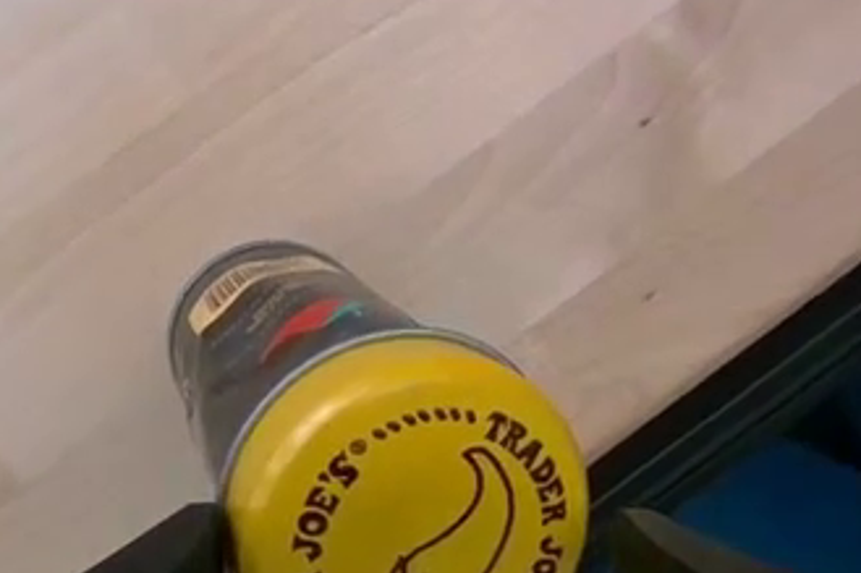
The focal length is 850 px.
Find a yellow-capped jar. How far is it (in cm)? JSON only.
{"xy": [391, 451], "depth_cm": 9.4}
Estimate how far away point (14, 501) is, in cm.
21.6
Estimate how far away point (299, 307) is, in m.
0.13
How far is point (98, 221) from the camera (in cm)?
19.9
